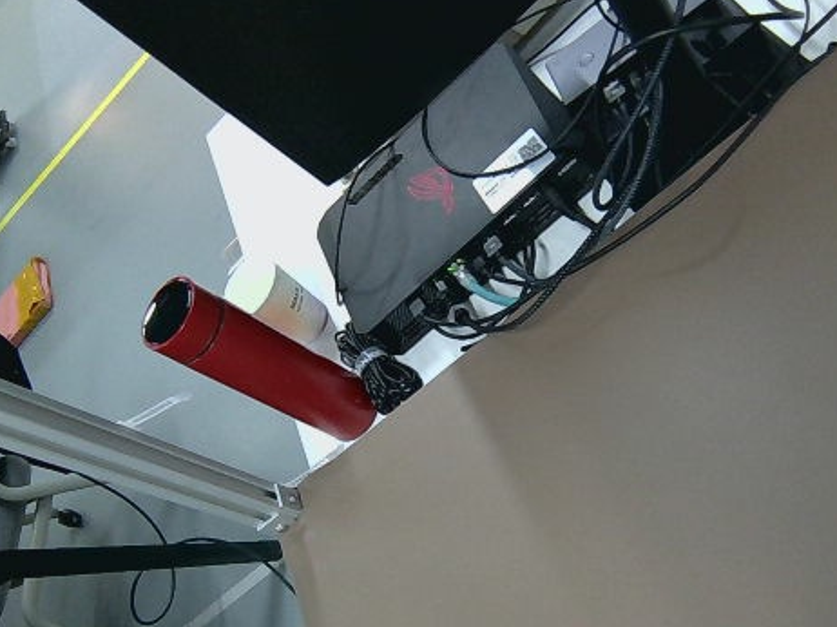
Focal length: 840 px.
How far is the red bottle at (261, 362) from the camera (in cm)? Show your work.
True span ~ 6.0 cm
Endpoints: (245, 394), (277, 331)
Span in pixels = sqrt((277 - 245)**2 + (394 - 331)**2) = 71 px
Distance from the camera = focal length * true span / span in pixels = 840 * 6.0 / 71 = 71.0 cm
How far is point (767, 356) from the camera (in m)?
0.529
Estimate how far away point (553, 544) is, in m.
0.572
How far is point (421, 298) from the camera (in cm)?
75.6
